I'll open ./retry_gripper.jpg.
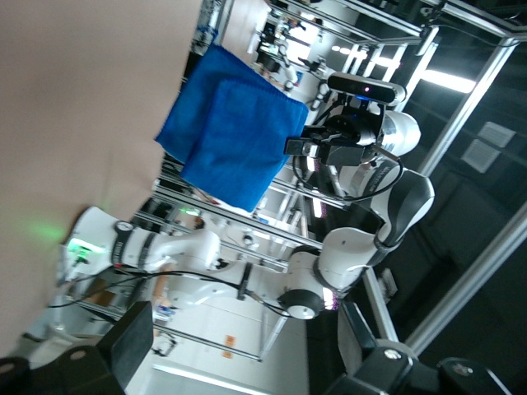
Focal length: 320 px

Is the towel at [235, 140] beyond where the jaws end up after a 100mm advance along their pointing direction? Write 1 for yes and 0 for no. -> 1
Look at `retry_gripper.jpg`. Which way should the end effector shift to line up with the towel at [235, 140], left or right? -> Pretty sure it's left.
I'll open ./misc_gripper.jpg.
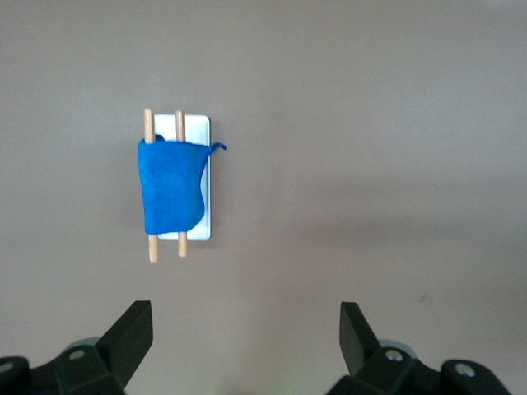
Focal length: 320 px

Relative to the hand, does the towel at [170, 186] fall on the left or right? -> Easy: left.
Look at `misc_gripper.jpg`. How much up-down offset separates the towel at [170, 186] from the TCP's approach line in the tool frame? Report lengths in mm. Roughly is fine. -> Should be 55mm up.
